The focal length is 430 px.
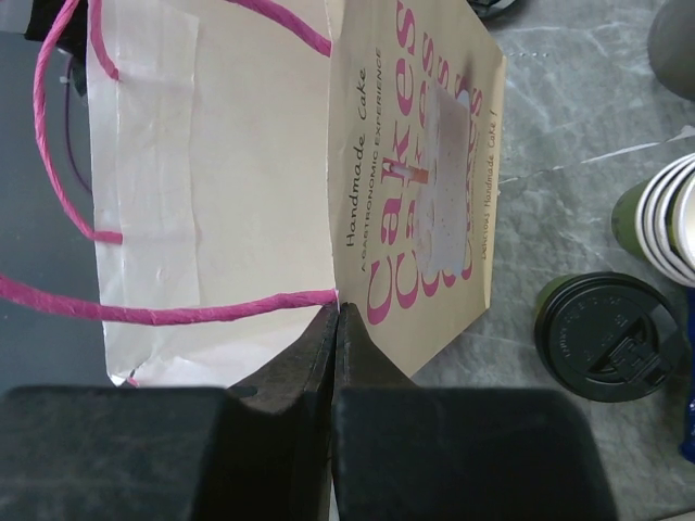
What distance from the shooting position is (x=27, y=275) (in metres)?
0.560

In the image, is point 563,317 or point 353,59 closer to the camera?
point 353,59

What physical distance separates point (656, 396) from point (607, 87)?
280mm

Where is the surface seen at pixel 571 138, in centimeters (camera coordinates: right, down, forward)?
(19.4, -10.8, 38.2)

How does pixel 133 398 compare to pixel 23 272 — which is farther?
pixel 23 272

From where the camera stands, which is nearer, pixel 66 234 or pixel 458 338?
pixel 458 338

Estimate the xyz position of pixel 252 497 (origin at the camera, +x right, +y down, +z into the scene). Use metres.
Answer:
(-0.011, 0.025, 0.044)

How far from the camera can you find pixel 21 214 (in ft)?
1.818

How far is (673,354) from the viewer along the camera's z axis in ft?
0.884

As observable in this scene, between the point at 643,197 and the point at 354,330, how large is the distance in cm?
25.7

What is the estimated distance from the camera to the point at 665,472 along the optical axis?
38.6 centimetres

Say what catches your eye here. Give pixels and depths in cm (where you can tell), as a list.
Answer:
- takeout coffee (599, 338): 28.3 cm
- paper bag (424, 164)

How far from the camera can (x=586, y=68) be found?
0.374 m

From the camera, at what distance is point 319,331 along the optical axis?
0.372ft

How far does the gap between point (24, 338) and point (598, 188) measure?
0.718 m

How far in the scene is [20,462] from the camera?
31 millimetres

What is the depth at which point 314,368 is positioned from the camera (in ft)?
0.290

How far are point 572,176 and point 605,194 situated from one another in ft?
0.106
